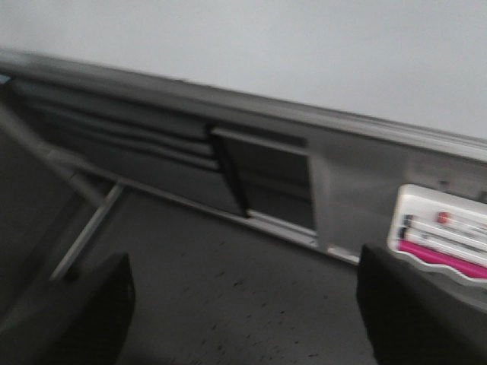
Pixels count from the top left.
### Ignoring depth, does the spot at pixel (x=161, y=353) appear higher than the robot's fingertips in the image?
no

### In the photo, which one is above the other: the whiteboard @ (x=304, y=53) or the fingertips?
the whiteboard @ (x=304, y=53)

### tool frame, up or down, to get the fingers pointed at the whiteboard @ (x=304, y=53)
up

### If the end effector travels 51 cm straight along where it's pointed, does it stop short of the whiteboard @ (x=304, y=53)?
no

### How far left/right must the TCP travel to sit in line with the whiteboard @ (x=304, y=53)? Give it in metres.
right 0.053 m

